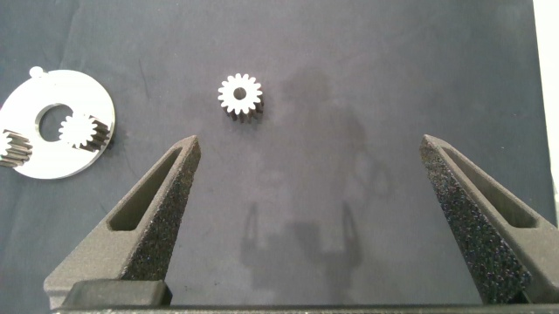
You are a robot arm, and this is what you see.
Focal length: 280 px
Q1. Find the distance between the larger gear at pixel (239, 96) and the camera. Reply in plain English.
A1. The depth is 13.4 in.

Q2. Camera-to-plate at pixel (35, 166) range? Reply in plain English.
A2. About 13.2 in.

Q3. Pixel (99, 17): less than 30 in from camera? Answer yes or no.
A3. yes

